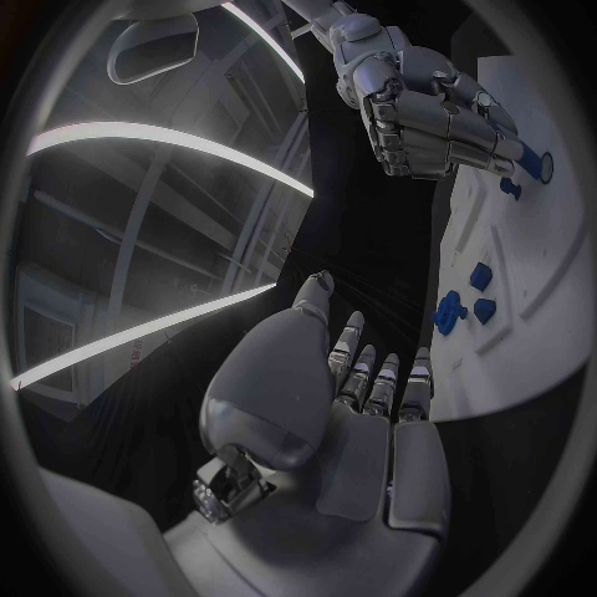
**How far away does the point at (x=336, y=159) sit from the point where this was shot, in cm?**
Roughly 135.6cm from the viewpoint.

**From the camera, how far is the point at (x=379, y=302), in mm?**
About 1043mm.

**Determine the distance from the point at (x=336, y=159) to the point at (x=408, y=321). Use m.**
Roughly 1.289m.

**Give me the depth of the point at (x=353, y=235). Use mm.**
The point at (x=353, y=235) sits about 1338mm away.

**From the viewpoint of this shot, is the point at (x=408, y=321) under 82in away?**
yes

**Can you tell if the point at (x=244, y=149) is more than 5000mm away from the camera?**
no

